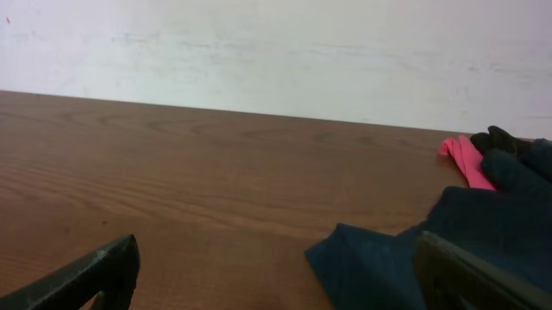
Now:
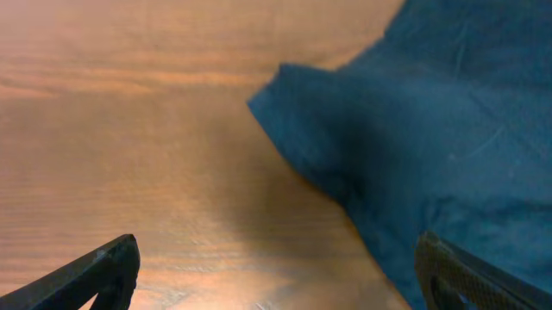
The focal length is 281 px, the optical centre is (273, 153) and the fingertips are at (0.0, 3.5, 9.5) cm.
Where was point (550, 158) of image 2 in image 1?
out of view
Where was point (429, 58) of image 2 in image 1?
[471, 239]
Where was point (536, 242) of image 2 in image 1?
out of view
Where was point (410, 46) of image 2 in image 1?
[452, 229]
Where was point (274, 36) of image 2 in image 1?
[333, 206]
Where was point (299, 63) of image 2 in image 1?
[355, 226]
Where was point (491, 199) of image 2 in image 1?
out of view
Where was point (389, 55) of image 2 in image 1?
[434, 232]
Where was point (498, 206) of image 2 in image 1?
out of view
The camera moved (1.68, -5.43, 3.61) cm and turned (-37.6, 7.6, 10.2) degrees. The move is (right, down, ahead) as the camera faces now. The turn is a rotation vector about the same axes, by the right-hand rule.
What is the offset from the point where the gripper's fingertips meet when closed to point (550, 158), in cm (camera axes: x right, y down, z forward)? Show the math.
In image 1: out of view, so can't triangulate
Depth by eye ≈ 21.3 cm
Right of the camera ≈ 21.3 cm
Down from the camera ≈ 0.4 cm
From the fingertips = (right, down, depth) - fingertips = (21.3, 0.4, 21.3) - (0.0, 3.5, 9.5) = (21.3, -3.1, 11.8) cm
Between the fingers? no
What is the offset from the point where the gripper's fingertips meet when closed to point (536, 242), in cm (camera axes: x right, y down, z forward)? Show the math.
In image 1: out of view, so can't triangulate
Depth by eye ≈ 20.5 cm
Right of the camera ≈ 19.4 cm
Down from the camera ≈ 6.6 cm
From the fingertips = (right, down, depth) - fingertips = (19.4, 6.6, 20.5) - (0.0, 3.5, 9.5) = (19.4, 3.1, 11.0) cm
Between the fingers? no
